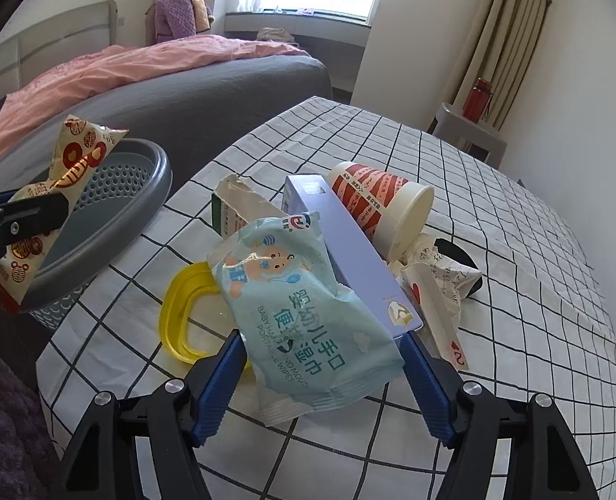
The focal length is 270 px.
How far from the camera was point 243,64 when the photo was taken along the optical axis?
629mm

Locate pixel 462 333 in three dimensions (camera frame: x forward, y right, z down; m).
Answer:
(0.179, 0.123, 0.066)

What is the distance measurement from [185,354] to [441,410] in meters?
0.135

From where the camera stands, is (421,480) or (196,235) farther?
(196,235)

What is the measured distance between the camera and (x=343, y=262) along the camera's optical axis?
154mm

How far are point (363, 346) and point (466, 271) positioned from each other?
9.9 centimetres

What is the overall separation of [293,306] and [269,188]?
0.180 m

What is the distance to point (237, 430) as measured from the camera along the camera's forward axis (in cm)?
11.5

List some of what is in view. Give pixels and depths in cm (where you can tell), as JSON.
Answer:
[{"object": "pale-blue wipes pack", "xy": [298, 305], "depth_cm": 10.7}, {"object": "lilac box", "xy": [359, 261], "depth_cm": 15.6}, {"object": "yellow ring", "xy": [180, 314]}, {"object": "tipped red-striped cup", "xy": [385, 201], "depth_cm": 18.7}, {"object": "torn carton", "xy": [237, 205], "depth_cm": 16.8}]

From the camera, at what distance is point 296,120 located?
0.381m

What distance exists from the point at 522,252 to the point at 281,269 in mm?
334

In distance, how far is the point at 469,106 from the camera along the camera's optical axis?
770 millimetres

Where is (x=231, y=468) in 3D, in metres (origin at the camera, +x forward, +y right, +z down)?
(0.099, -0.042, 0.111)

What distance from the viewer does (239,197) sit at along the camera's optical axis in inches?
6.72

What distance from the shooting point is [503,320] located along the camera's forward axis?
0.194m

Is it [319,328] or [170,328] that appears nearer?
[319,328]

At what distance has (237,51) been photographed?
665 millimetres
